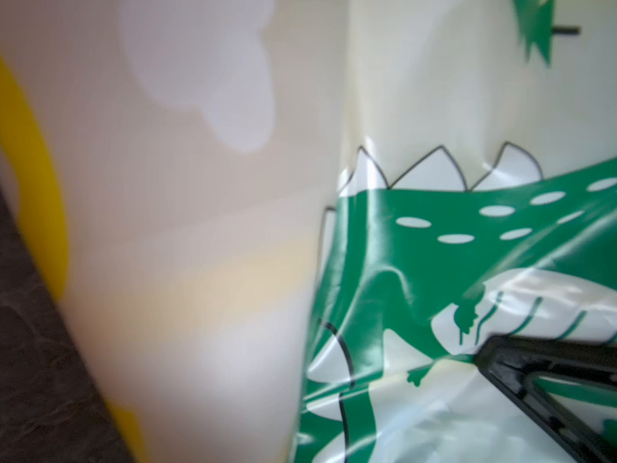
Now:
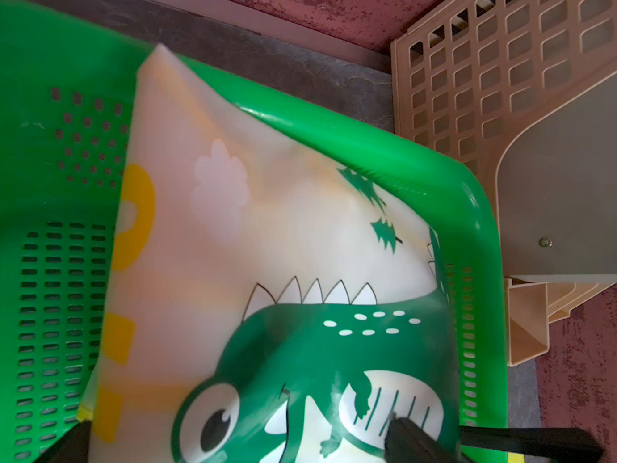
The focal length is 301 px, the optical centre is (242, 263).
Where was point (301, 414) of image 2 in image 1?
moved
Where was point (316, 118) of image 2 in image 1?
out of view
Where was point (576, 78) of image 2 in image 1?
out of view
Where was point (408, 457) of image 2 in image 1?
on the gripper
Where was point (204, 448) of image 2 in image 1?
moved
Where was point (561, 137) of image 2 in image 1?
out of view
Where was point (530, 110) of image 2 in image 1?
out of view
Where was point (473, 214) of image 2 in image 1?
out of view
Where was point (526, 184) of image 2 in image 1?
out of view
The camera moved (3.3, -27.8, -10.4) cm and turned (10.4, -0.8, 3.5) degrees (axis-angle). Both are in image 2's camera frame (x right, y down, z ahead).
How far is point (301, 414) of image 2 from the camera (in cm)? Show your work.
In image 1: it moved, so can't triangulate
Depth by eye: about 13.5 cm
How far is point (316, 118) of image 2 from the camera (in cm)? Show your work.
In image 1: out of view, so can't triangulate
Depth by eye: about 14.7 cm
